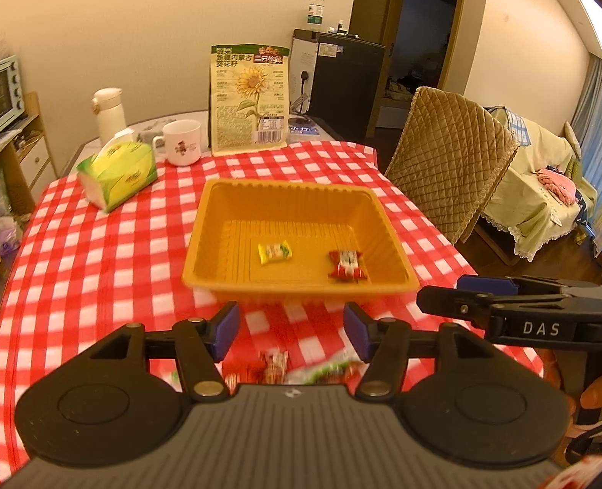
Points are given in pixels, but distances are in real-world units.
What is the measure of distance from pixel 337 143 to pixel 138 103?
3.080ft

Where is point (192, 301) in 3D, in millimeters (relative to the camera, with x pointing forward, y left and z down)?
(337, 137, 72)

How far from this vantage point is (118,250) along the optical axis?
0.372 meters

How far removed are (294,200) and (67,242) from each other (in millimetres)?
401

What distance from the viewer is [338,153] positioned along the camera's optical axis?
0.692 metres

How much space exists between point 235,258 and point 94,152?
57.3 centimetres

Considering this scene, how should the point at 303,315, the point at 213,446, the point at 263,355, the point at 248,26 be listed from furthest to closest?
1. the point at 248,26
2. the point at 303,315
3. the point at 263,355
4. the point at 213,446

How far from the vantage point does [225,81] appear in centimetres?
54.4

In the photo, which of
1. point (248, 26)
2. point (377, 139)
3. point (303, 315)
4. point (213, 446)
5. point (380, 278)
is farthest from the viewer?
point (377, 139)

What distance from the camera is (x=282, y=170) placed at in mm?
597

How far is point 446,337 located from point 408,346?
1.4 cm

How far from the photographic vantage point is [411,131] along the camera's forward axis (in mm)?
932

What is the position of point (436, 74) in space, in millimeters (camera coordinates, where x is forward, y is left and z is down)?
(3406, -2098, -2577)

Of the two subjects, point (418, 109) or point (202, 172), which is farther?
point (418, 109)

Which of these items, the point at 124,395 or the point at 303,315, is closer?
the point at 124,395

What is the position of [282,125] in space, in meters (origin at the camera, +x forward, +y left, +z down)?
(0.648, 0.044, -0.289)

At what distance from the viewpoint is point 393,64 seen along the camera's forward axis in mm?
3178

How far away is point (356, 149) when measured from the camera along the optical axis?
738 mm

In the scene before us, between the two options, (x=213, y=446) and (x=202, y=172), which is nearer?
(x=213, y=446)

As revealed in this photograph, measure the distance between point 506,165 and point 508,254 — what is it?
4.306 feet

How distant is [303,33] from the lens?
92.3 cm

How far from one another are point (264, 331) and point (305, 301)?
0.208 ft

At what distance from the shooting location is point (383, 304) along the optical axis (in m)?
0.377
